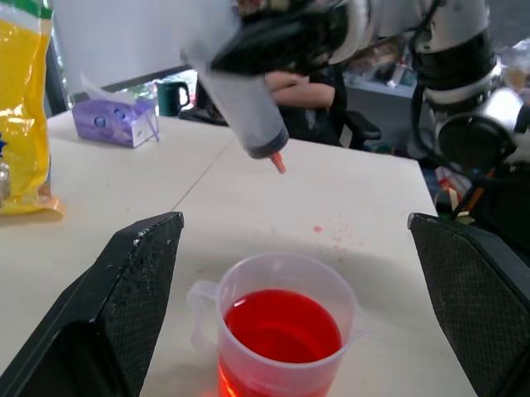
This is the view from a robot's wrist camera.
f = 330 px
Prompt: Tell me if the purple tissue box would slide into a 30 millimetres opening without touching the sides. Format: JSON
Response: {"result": false}

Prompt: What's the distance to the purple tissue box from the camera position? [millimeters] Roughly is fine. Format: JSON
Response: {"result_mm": 590}

